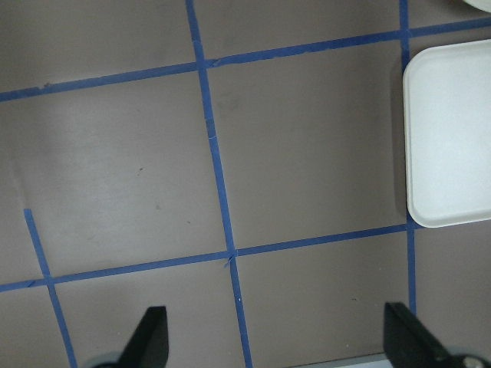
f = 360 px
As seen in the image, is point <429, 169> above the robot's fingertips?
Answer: Yes.
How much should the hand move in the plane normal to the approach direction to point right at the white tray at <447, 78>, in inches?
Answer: 8.9 in right, 6.0 in up.
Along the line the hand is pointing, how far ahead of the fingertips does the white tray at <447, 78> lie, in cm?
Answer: About 28.4 cm.
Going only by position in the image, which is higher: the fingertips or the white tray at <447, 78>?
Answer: The white tray at <447, 78>.
